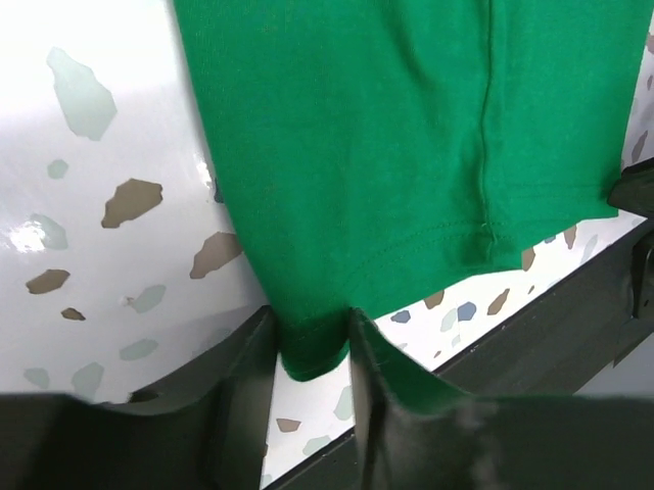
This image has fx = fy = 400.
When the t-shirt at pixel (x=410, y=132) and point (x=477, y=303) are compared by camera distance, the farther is point (x=477, y=303).
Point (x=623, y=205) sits 8.5 inches from the camera.
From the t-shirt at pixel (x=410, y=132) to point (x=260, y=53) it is 2.4 inches.
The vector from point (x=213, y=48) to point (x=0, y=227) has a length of 2.9 inches.
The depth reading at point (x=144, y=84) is 4.2 inches.
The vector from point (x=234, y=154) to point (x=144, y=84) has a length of 1.2 inches.
